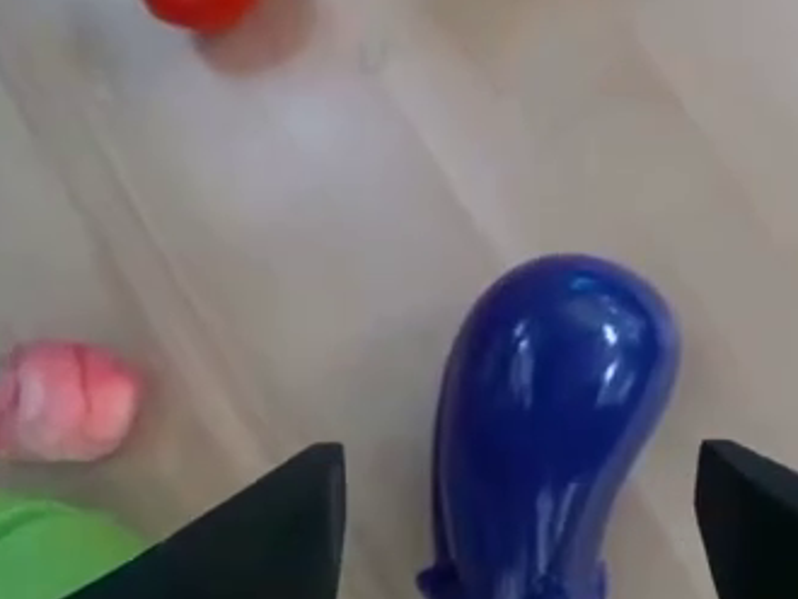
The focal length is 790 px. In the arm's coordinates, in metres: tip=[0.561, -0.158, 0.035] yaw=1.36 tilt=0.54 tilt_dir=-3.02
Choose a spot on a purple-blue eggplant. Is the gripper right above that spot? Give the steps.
Purple-blue eggplant: pixel (540, 472)
Where the gripper would land: (533, 474)
Error right in the picture: about 0.001 m
Error up in the picture: about 0.000 m
Picture right, in the arm's axes = (cos(yaw), sin(yaw)) = (cos(1.36), sin(1.36)) = (0.209, 0.978)
Picture up, in the arm's axes = (-sin(yaw), cos(yaw)) = (-0.978, 0.209)
Move = error right * picture right + error up * picture up = 0.001 * (0.209, 0.978) + 0.000 * (-0.978, 0.209) = (0.000, 0.001) m
Goal = tip + move = (0.561, -0.158) + (0.000, 0.001) = (0.561, -0.157) m
Distance to move = sqrt(0.000^2 + 0.001^2) = 0.001 m
Lined up (within 0.02 m)? 0.001 < 0.02, so yes
